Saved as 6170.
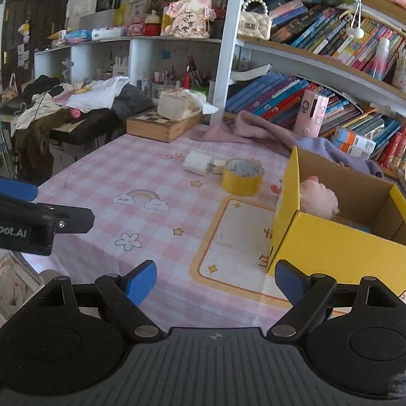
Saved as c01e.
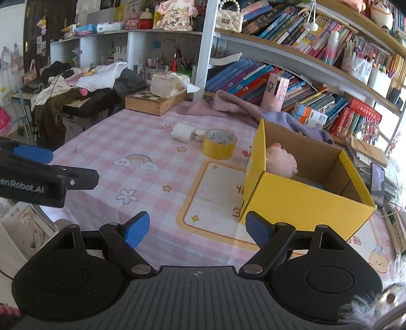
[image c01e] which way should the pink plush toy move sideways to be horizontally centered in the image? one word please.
left
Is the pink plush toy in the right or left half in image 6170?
right
